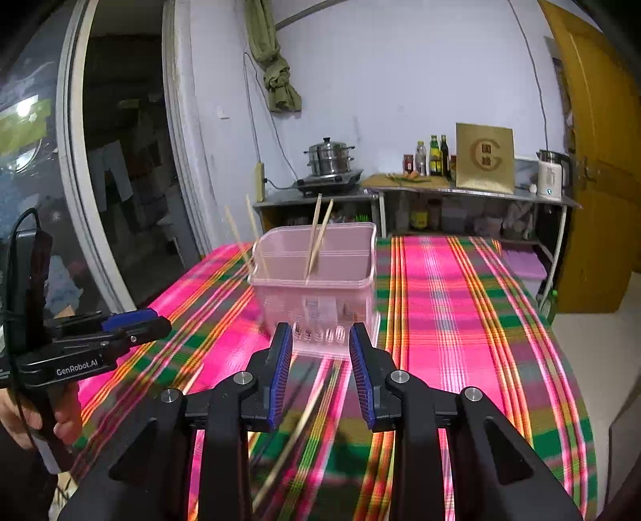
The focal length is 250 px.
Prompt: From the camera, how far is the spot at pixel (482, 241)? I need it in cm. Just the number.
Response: 51.8

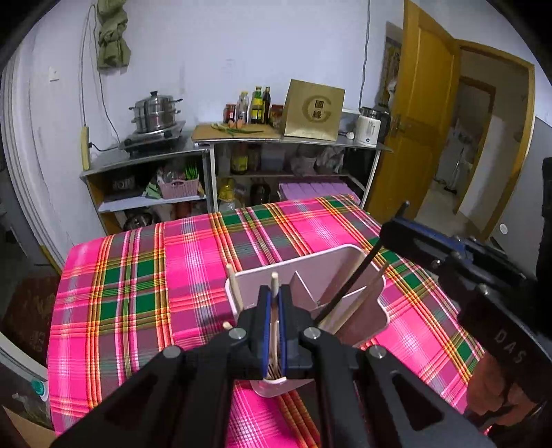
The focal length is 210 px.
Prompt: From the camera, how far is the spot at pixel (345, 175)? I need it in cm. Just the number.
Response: 152.2

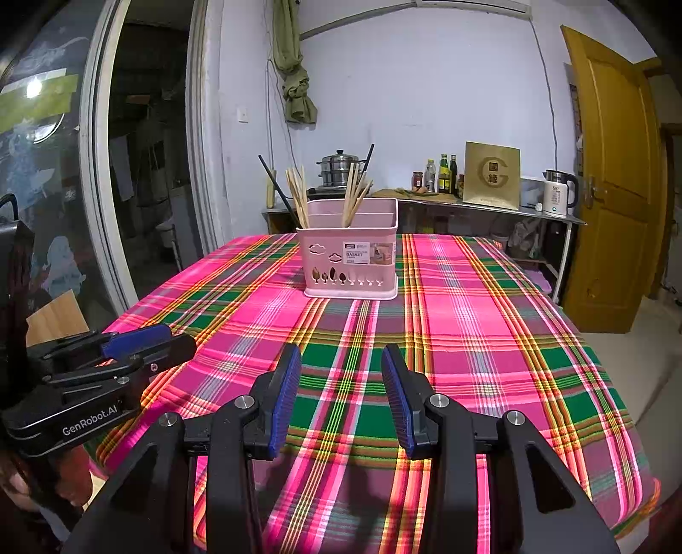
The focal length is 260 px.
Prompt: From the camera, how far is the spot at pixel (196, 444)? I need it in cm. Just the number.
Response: 6.1

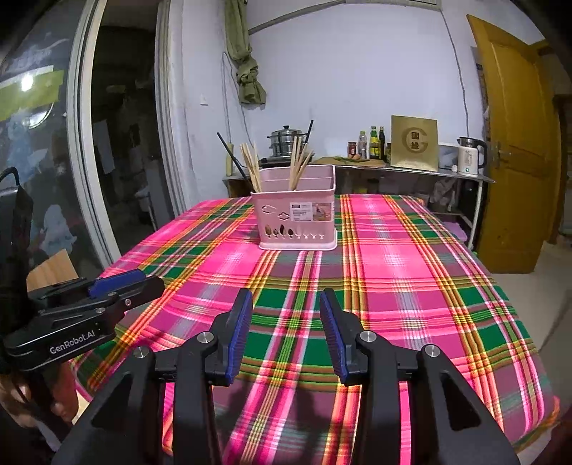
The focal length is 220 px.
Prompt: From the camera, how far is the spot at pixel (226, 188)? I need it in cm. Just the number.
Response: 154.5

